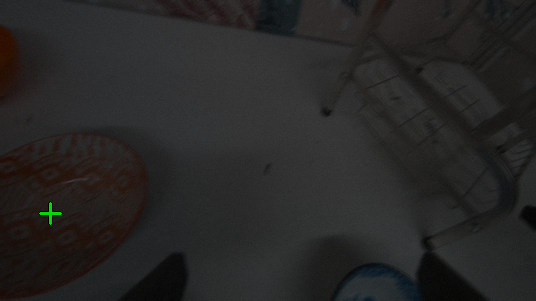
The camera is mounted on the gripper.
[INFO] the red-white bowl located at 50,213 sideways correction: left 22.0 cm
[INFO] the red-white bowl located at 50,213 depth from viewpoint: 21.1 cm
